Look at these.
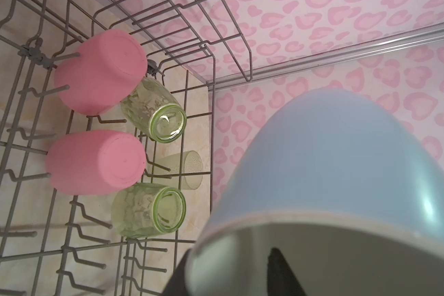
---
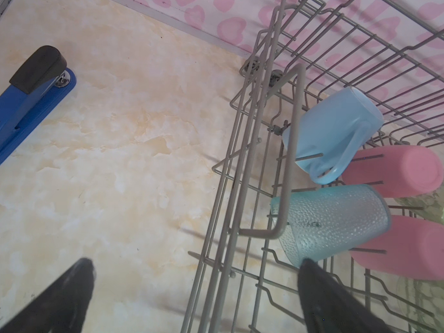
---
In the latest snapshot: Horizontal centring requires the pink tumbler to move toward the left.
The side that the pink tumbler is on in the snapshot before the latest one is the left.
